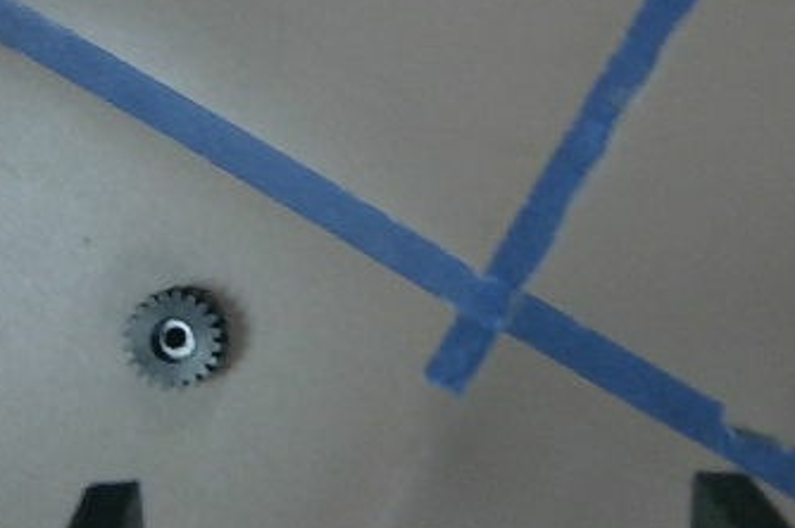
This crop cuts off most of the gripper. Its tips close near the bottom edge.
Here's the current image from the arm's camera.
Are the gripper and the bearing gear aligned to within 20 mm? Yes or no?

no

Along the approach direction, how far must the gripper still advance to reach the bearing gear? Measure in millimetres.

Approximately 84 mm.

